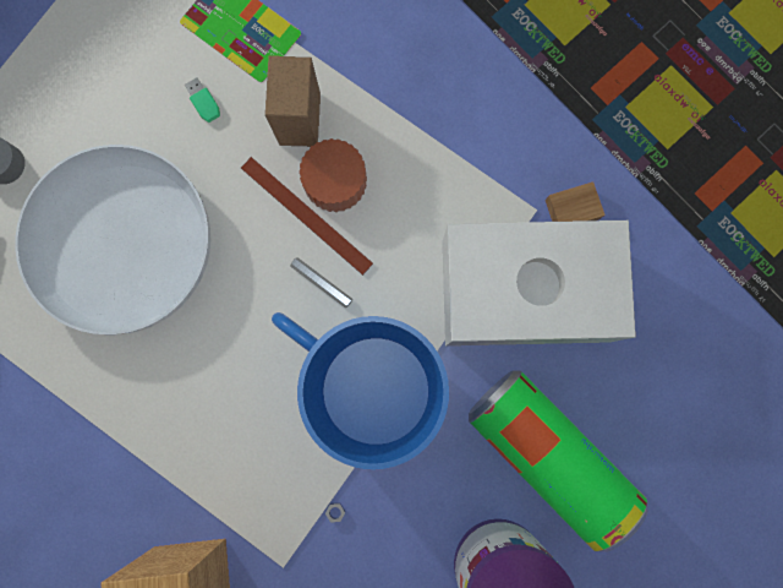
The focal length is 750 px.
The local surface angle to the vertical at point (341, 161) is 90°.
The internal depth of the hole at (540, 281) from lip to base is 19 millimeters.
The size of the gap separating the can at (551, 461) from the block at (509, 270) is 20 millimeters.
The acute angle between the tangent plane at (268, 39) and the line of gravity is 90°.
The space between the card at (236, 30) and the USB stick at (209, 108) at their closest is 28 millimeters.
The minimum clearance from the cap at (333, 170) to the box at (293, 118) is 6 millimeters.
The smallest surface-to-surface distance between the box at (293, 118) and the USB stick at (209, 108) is 48 millimeters.
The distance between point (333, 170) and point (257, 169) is 67 millimeters.
